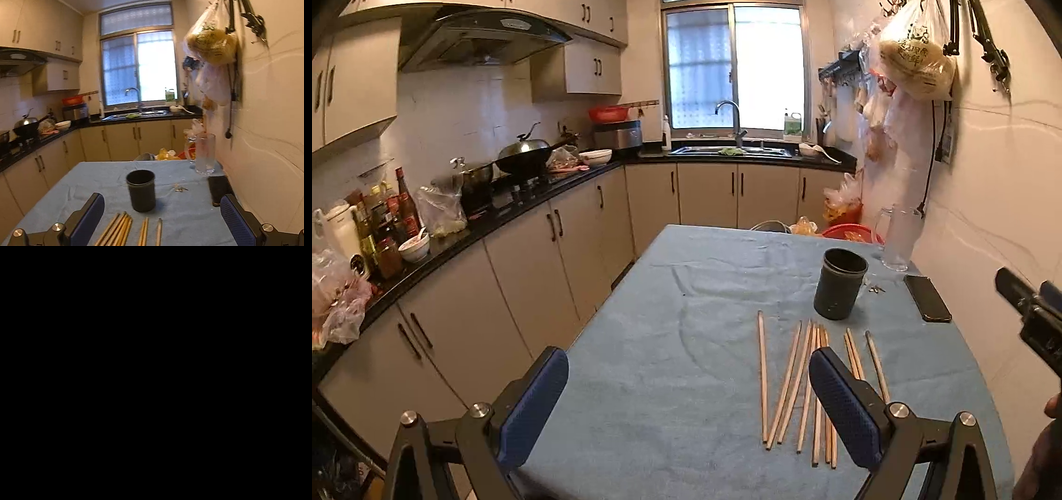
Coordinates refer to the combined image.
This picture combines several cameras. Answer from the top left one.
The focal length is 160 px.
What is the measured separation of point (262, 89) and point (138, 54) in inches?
80.91

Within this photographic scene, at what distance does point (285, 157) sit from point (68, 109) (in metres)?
1.977

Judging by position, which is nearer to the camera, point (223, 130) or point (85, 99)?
point (223, 130)

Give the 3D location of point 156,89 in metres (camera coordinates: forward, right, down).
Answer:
(2.256, 0.061, -0.487)

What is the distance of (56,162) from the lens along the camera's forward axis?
1298 millimetres

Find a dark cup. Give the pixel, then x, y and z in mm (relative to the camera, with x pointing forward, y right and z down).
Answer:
[141, 190], at (378, -28, 173)

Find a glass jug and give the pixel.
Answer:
(205, 154)

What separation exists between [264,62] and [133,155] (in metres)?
1.587

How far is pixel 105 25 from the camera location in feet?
7.128

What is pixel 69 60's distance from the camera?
6.225 ft

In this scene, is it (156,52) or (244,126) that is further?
(156,52)

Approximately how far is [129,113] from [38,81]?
1254 mm

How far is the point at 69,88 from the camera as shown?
1969mm

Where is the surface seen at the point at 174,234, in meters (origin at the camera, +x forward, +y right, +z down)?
(0.303, 0.050, 0.260)

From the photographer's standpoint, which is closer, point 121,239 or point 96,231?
point 121,239

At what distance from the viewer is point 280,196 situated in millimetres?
307

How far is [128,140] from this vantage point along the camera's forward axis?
1.732 m

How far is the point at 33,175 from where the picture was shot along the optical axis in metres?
0.961

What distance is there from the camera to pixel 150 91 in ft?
7.461

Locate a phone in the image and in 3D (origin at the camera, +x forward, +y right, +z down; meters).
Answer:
(219, 190), at (0.442, 0.218, 0.212)
